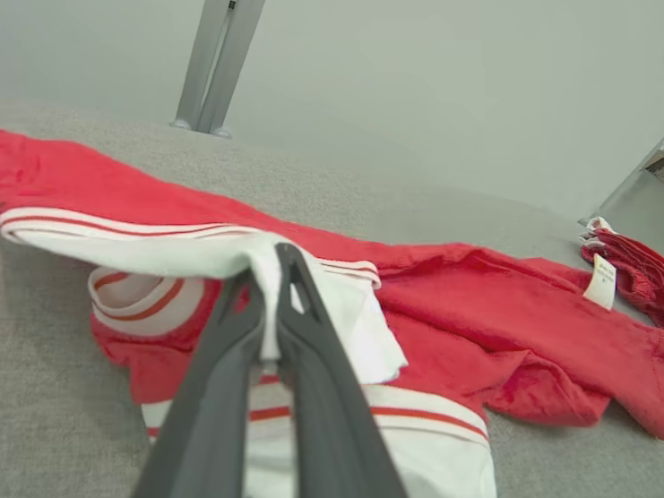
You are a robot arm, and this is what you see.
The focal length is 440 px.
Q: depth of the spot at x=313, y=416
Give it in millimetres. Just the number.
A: 66
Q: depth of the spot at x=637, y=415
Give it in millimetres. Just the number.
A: 291
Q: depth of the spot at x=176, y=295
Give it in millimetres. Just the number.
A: 153
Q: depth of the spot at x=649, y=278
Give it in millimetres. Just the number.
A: 462
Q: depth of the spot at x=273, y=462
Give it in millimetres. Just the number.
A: 161
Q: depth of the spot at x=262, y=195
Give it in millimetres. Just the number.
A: 313
